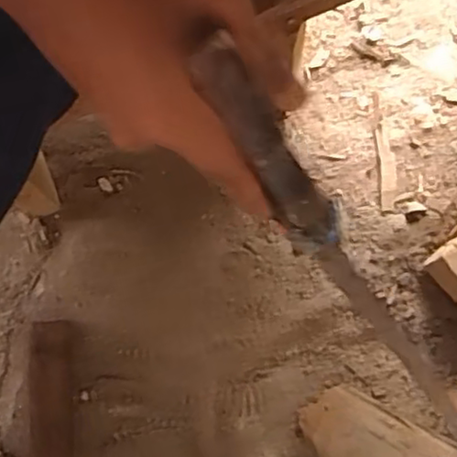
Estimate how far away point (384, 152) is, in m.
0.53
